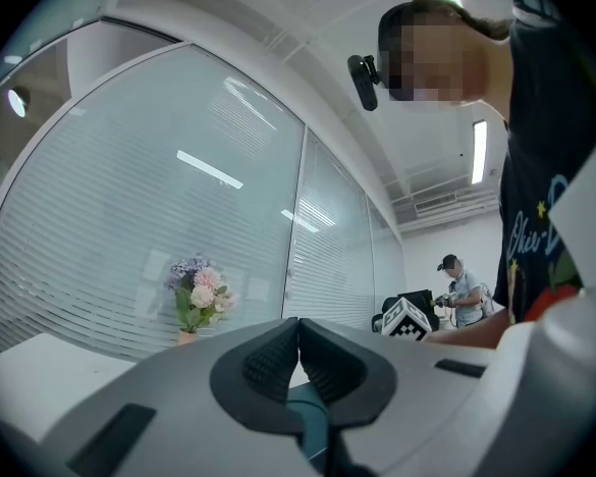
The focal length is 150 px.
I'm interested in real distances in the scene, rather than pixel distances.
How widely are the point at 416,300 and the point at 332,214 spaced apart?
965 millimetres

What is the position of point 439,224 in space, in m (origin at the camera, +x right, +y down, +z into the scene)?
(3.018, -0.311, 2.587)

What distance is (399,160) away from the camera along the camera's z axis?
7.339 feet

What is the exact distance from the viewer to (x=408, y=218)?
2.96m

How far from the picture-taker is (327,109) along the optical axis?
1.68m

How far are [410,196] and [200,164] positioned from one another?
358.7cm

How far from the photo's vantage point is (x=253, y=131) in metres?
0.70

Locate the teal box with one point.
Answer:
[308, 430]

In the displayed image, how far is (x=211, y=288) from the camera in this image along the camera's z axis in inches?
11.96

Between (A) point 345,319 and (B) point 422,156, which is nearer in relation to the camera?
(A) point 345,319

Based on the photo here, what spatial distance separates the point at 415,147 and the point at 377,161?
0.71 m

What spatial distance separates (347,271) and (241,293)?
77.4cm

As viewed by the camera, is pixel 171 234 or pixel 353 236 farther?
pixel 353 236

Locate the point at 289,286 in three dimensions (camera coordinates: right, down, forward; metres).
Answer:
(-0.036, 0.212, 0.652)

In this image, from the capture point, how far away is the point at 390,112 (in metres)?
1.64

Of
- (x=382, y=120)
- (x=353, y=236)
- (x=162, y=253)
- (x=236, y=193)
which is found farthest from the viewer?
(x=382, y=120)

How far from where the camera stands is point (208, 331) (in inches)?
15.60

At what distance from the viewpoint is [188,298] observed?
0.29 m
